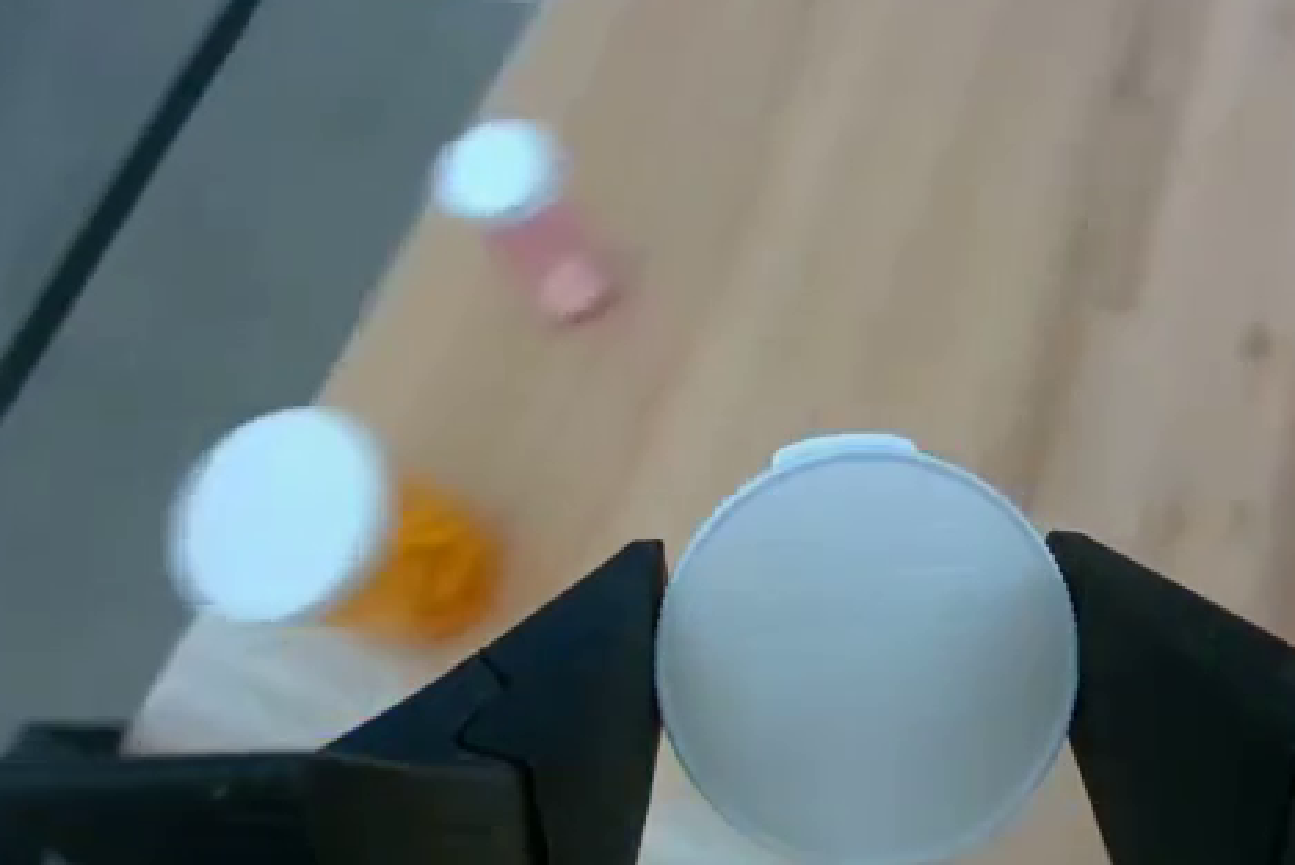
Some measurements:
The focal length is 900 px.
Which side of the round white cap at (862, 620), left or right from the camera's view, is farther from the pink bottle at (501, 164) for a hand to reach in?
right
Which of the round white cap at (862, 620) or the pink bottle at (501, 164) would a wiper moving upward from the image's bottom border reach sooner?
the round white cap
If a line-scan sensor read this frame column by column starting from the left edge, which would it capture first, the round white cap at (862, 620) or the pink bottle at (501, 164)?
the pink bottle
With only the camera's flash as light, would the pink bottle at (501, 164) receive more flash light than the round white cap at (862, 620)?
no
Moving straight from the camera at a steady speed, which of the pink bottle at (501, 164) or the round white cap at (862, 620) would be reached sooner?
the round white cap
